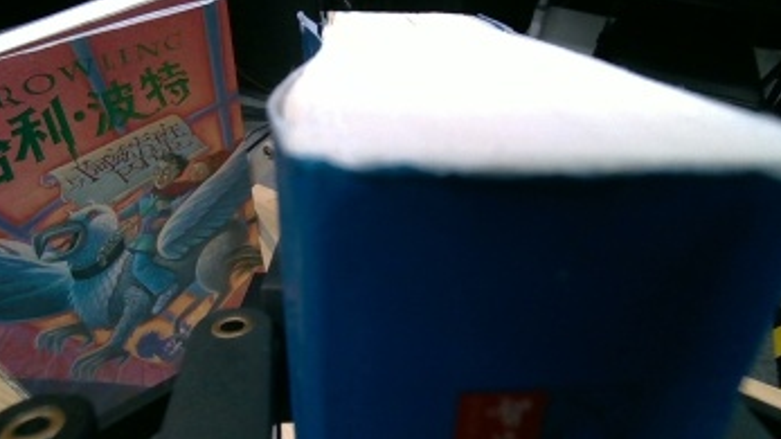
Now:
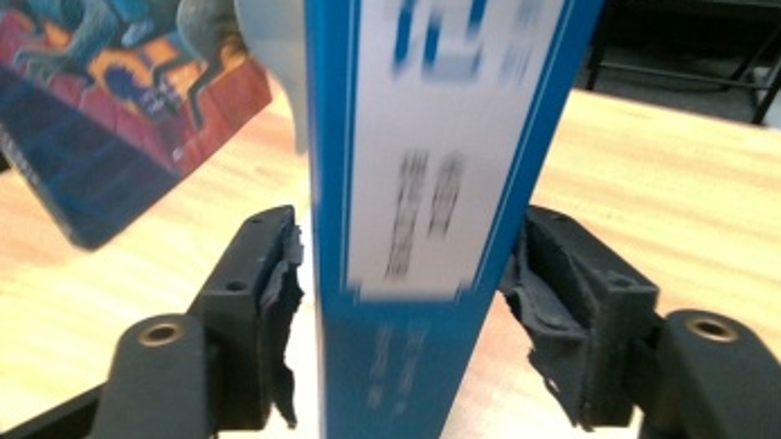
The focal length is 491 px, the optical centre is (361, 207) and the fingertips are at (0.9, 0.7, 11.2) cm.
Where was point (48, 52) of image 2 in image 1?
[95, 351]
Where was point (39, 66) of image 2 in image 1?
[88, 365]
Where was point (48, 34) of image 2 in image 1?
[96, 338]
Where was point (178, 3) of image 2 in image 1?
[198, 258]
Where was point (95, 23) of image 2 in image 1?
[132, 310]
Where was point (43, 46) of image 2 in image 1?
[93, 348]
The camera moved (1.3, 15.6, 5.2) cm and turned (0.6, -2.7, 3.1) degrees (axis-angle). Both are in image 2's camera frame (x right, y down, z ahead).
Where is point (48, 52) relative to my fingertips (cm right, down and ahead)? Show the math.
Match in image 1: (95, 351)
Lens distortion: small
With the camera's turn undone = (95, 351) rotated by (-0.6, 2.7, -3.1) degrees = (131, 366)
Disparity in y = 366 − 52 = 314 px
Pixels from centre = 366 − 207 = 159 px
Depth = (focal length × move down − pixels from centre × move ahead) / disparity = (491 × 15.6 − 159 × 5.2) / 314 = (7659.6 − 826.8) / 314 = 6832.8 / 314 = 21.8 cm
Right of the camera = (x − centre x) × depth / focal length = (48 − 361) × 21.8 / 491 = -13.9 cm
Down from the camera = (y − centre y) × depth / focal length = (52 − 207) × 21.8 / 491 = -6.9 cm
From the fingertips = (right, down, depth) − fingertips = (-13.9, -6.9, 21.8) − (0.9, 0.7, 11.2) = (-14.8, -7.6, 10.6) cm
Would closing now pinch that exact spot? no
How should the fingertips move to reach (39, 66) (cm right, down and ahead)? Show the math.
Match in image 1: (88, 365)
Lens distortion: small
With the camera's turn undone = (88, 365) rotated by (-0.6, 2.7, -3.1) degrees = (125, 380)
Disparity in y = 380 − 66 = 314 px
Pixels from centre = 380 − 207 = 173 px
Depth = (focal length × move down − pixels from centre × move ahead) / disparity = (491 × 15.6 − 173 × 5.2) / 314 = (7659.6 − 899.6) / 314 = 6760 / 314 = 21.5 cm
Right of the camera ≈ -14.3 cm
Down from the camera ≈ -6.2 cm
From the fingertips = (right, down, depth) − fingertips = (-14.3, -6.2, 21.5) − (0.9, 0.7, 11.2) = (-15.2, -6.9, 10.3) cm
Would closing now pinch that exact spot? no
